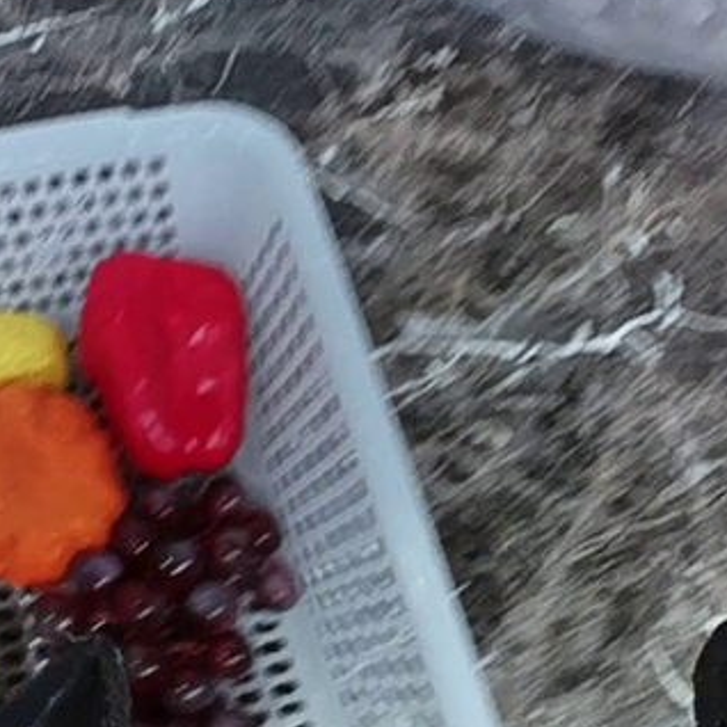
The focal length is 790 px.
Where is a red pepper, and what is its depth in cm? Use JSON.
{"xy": [165, 321], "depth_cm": 29.4}
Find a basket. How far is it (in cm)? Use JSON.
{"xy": [366, 691], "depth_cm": 26.5}
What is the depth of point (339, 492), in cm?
26.9
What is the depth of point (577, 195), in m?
0.449
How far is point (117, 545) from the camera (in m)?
0.268
